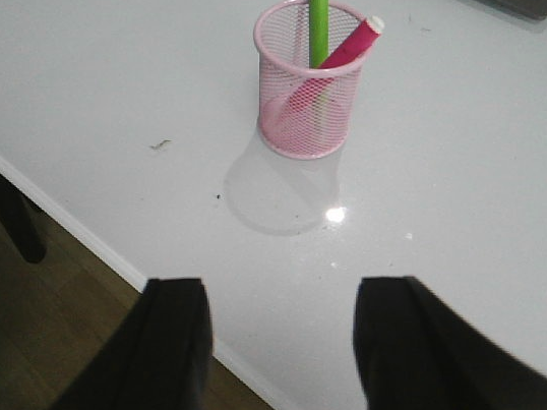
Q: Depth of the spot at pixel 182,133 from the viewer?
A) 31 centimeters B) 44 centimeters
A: B
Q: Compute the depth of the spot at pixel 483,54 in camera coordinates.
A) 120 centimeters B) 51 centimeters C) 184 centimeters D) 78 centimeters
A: B
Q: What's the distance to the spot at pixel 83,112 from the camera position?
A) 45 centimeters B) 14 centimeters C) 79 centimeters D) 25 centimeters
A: A
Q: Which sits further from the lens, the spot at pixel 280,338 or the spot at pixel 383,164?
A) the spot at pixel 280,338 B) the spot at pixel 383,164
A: B
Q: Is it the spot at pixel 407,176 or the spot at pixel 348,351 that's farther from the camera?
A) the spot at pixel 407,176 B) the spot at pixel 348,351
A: A
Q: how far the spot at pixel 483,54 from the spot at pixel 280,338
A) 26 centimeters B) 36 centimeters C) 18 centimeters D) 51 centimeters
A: B
